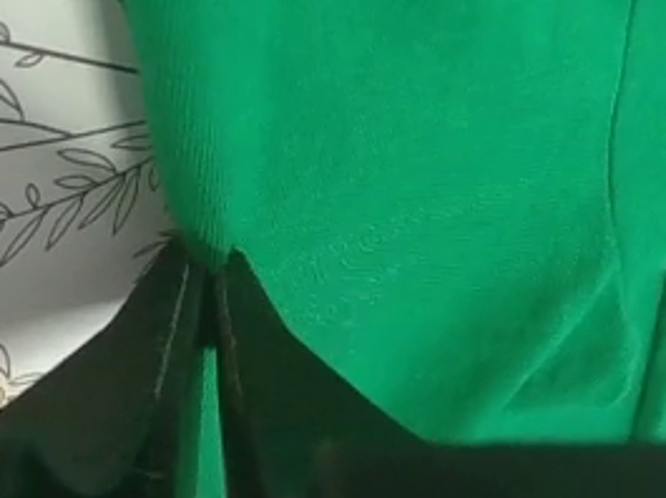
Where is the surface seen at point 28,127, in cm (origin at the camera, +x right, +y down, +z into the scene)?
(-3.6, -1.4, 11.3)

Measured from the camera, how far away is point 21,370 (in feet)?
0.46

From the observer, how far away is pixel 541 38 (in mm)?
162

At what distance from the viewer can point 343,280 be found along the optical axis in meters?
0.17

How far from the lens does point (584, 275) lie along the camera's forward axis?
0.726 ft

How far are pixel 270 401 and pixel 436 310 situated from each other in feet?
0.36

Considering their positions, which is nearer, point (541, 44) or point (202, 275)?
point (202, 275)

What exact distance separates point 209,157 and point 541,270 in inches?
3.86

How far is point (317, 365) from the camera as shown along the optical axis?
3.91 inches

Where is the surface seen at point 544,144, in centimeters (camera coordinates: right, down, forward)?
(3.7, -1.9, 18.2)

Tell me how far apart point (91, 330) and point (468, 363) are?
99 millimetres

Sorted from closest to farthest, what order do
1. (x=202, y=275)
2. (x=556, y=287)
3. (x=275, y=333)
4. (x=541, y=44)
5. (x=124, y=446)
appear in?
(x=124, y=446), (x=275, y=333), (x=202, y=275), (x=541, y=44), (x=556, y=287)

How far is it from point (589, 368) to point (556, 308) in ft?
0.15

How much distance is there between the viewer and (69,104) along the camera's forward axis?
115 mm

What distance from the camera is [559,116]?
18.0 cm

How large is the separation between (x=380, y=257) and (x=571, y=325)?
7.9 centimetres

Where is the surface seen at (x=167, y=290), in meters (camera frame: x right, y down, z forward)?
(-0.021, 0.005, 0.121)

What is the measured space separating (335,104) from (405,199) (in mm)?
30

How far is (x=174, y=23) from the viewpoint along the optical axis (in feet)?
0.38

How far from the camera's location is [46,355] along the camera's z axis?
0.467 feet

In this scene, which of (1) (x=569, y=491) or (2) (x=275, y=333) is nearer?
(1) (x=569, y=491)

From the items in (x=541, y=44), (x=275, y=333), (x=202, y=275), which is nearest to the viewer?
(x=275, y=333)
